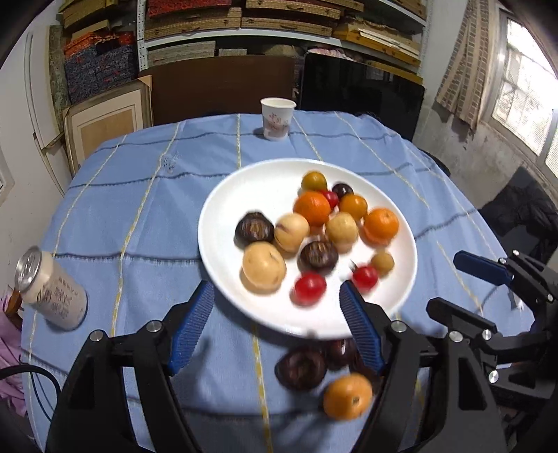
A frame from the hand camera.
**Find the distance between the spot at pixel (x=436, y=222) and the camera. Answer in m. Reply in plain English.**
The range from the camera to the spot at pixel (x=436, y=222) is 0.309 m.

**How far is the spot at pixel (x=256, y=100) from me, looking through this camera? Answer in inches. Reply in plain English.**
The spot at pixel (x=256, y=100) sits 42.4 in from the camera.

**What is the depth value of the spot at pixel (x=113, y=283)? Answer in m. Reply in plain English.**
Looking through the camera, the spot at pixel (x=113, y=283) is about 0.193 m away.

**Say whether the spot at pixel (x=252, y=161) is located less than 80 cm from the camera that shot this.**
Yep.

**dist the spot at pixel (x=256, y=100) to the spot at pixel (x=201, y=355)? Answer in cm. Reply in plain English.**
In the real scene, the spot at pixel (x=256, y=100) and the spot at pixel (x=201, y=355) are separated by 125.6 cm, point to point.

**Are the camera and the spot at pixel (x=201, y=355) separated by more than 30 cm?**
Nope.

